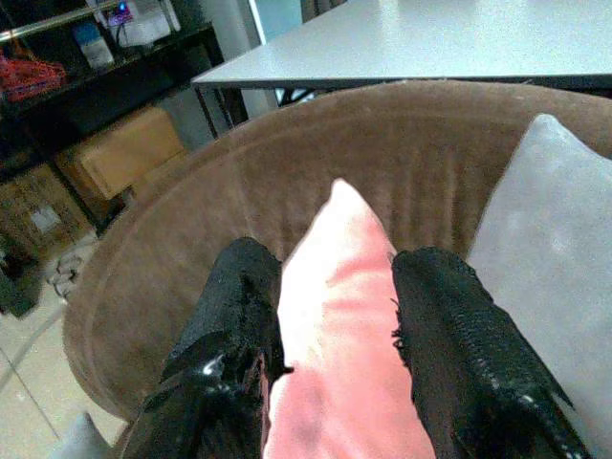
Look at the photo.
is the spot at [457, 306] more distant from the lens than the spot at [542, 49]
Nope.
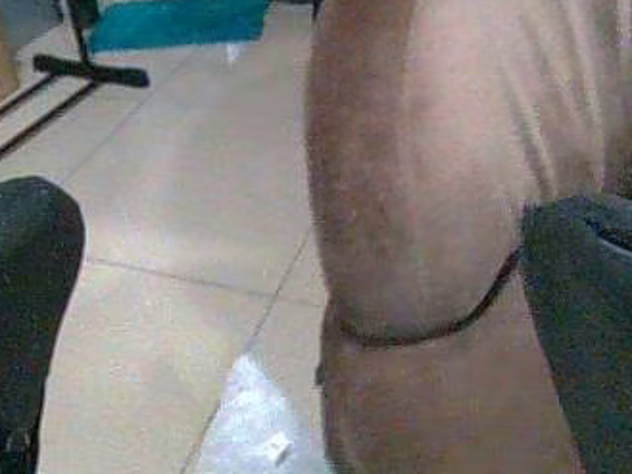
is the spot at [335, 311] more distant from the lens than the spot at [440, 47]
Yep.
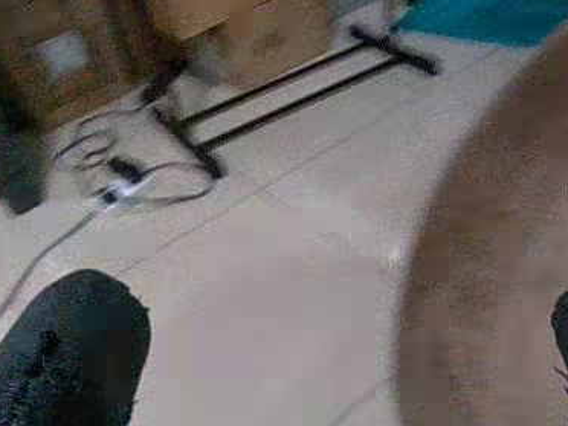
is the spot at [203, 168] more distant from the lens than the spot at [553, 162]
Yep.
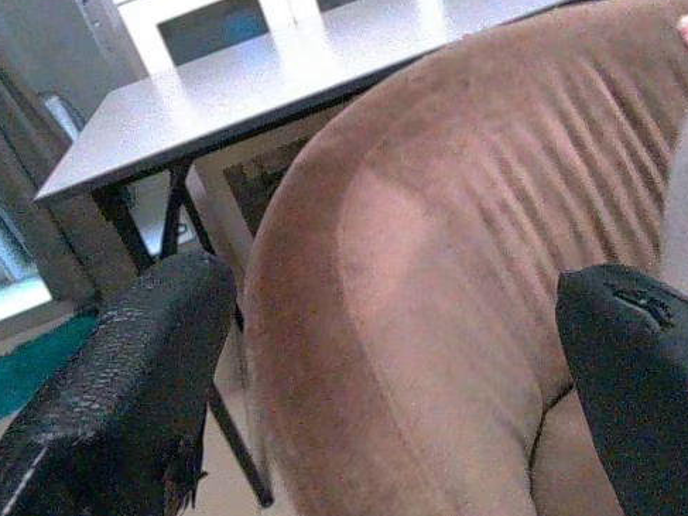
is the spot at [448, 337] more distant from the lens than the spot at [571, 348]
Yep.
